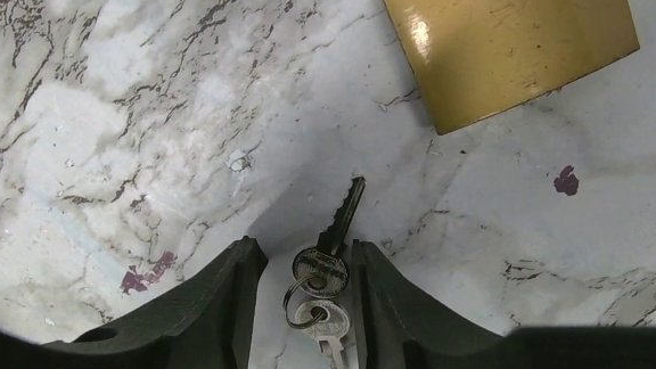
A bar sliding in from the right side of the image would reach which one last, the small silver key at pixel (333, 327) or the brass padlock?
the small silver key
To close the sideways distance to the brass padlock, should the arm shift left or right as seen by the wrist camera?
right
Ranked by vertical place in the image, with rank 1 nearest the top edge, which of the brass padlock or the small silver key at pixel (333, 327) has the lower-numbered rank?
the brass padlock
